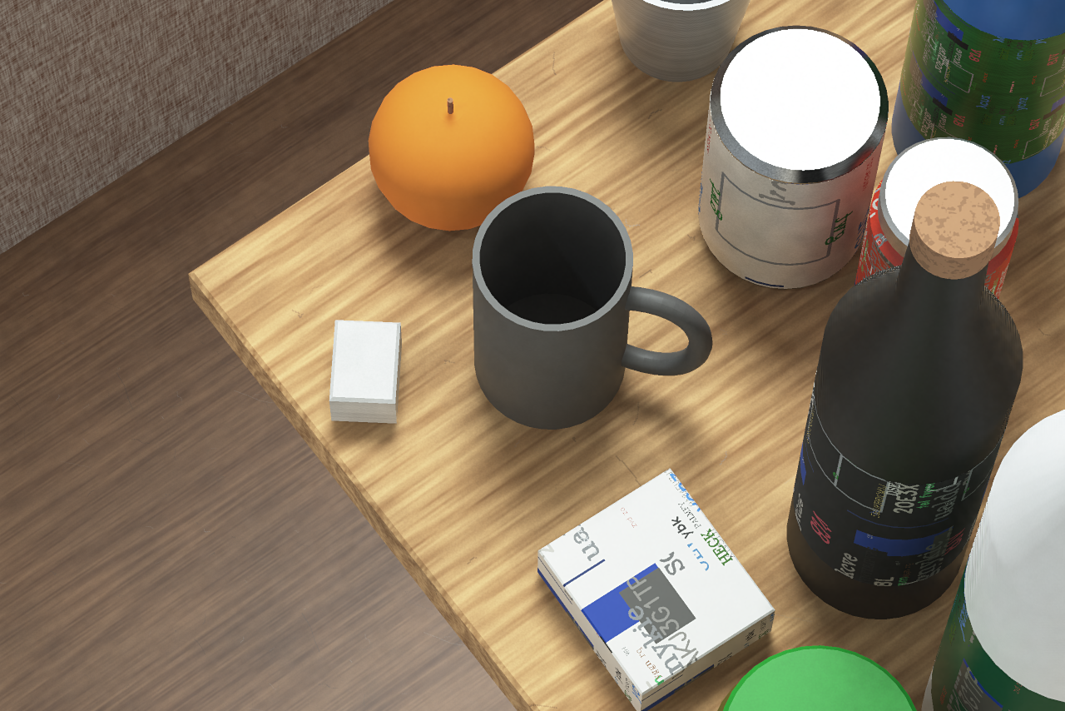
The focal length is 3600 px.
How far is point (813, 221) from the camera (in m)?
1.509
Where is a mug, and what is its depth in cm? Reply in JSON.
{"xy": [558, 282], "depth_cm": 155.7}
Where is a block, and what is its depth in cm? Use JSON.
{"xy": [365, 371], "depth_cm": 152.9}
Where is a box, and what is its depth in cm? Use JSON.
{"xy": [655, 591], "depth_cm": 148.7}
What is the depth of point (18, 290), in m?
2.255
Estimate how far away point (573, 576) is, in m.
1.489
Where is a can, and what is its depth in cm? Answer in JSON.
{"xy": [791, 156], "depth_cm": 147.6}
